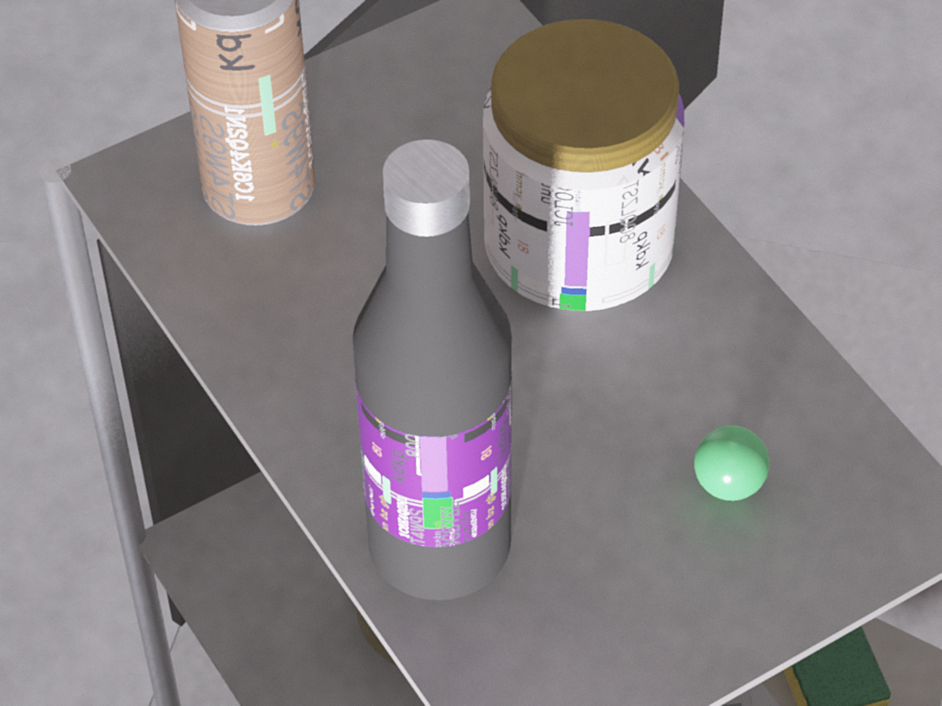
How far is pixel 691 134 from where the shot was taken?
2955 mm

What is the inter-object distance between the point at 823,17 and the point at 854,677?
4.996ft

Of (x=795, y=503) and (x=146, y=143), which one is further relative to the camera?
(x=146, y=143)

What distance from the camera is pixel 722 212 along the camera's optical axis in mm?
2880

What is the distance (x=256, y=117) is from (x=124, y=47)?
1.998 meters

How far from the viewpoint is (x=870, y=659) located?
170.5cm

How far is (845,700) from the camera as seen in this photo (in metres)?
1.686

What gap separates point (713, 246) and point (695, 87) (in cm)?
74.5

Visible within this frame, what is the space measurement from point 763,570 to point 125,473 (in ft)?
1.484

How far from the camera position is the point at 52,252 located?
2854 mm

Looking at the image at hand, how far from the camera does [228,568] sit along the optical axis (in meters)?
1.415

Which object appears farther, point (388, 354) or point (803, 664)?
point (803, 664)

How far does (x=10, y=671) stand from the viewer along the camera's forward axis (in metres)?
2.517

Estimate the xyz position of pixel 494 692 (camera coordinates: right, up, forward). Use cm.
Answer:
(0.9, -13.7, 100.8)

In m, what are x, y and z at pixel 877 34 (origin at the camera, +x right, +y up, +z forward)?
(0.495, 0.388, 3.053)

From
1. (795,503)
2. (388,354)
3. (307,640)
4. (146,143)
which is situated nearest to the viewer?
(388,354)

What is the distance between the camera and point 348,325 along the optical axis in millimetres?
1125

